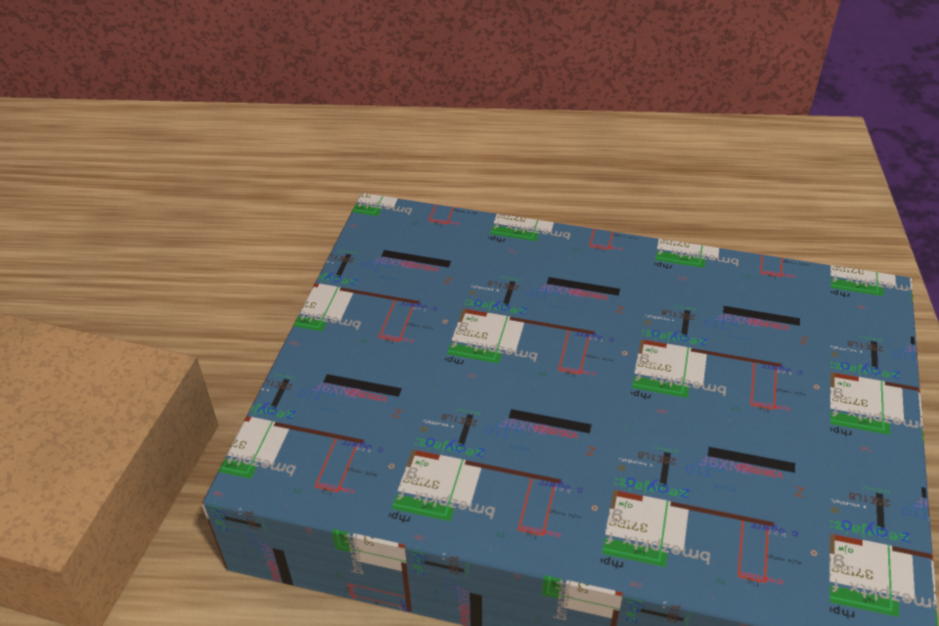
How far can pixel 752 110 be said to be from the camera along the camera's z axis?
624 millimetres

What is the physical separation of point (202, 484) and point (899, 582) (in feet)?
0.735

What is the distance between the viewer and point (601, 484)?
0.296m

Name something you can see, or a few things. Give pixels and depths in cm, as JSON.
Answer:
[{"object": "box", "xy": [586, 432], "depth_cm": 30.9}]

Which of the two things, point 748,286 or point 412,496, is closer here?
point 412,496

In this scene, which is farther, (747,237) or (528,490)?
(747,237)

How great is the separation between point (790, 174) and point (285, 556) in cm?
29.3

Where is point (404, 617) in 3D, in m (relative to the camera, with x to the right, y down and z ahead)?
(-0.020, 0.095, 0.311)

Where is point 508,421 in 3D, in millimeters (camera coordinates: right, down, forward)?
(12, 34, 313)

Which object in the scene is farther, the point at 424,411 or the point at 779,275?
the point at 779,275

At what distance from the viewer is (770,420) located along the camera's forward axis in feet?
1.022

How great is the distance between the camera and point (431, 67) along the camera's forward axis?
24.24 inches

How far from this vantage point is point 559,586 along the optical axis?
10.86 inches

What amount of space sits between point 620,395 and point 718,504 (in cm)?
4.8

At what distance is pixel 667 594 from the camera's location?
0.889ft

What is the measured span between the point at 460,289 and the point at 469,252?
0.019 m

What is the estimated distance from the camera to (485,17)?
58.9 centimetres

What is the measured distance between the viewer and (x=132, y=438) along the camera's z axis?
0.311 metres
